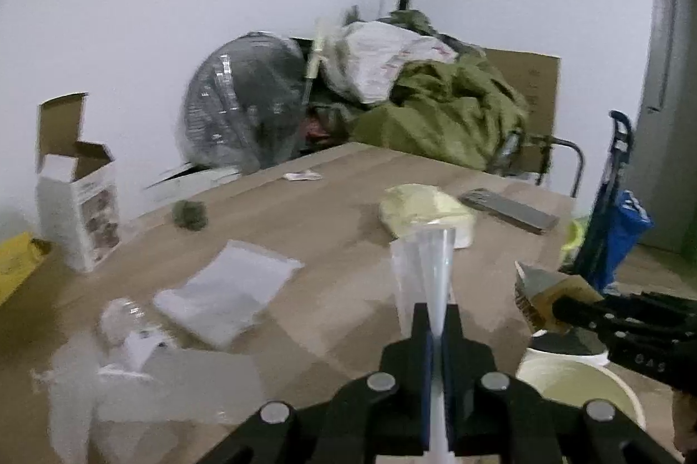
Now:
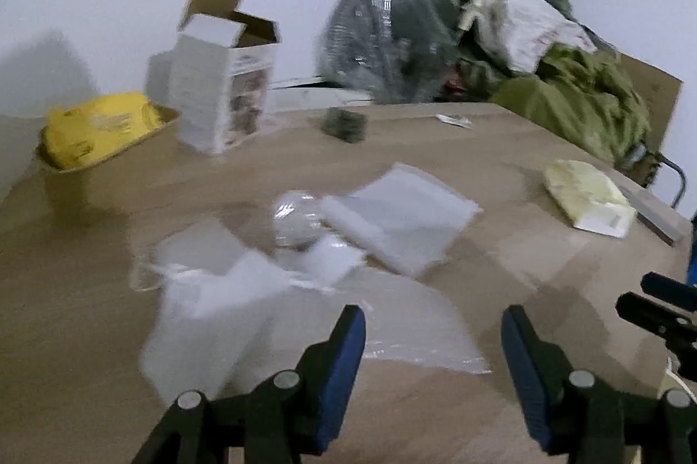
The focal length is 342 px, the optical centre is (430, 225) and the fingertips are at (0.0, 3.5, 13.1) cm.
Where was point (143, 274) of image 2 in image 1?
[36, 382]
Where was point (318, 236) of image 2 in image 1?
[127, 333]
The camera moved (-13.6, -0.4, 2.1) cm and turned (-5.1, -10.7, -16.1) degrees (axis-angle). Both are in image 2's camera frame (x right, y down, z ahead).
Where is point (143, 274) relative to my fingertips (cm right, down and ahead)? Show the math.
Same point in image 1: (36, 382)
Lens distortion: too large to triangulate
Depth: about 17.7 cm
Right of the camera: about -20.4 cm
Down from the camera: about 3.4 cm
Offset = (right, down, depth) - fingertips = (-20.4, 3.4, 17.7) - (0.0, 3.5, 13.1) = (-20.4, -0.1, 4.6) cm
Is that point where the fingertips would close? no
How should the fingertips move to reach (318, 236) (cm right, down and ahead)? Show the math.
Same point in image 1: (127, 333)
Lens distortion: too large to triangulate
Depth: about 19.5 cm
Right of the camera: about -6.6 cm
Down from the camera: about 0.7 cm
Offset = (right, down, depth) - fingertips = (-6.6, 0.7, 19.5) - (0.0, 3.5, 13.1) = (-6.6, -2.8, 6.4) cm
Is that point where the fingertips would close? no
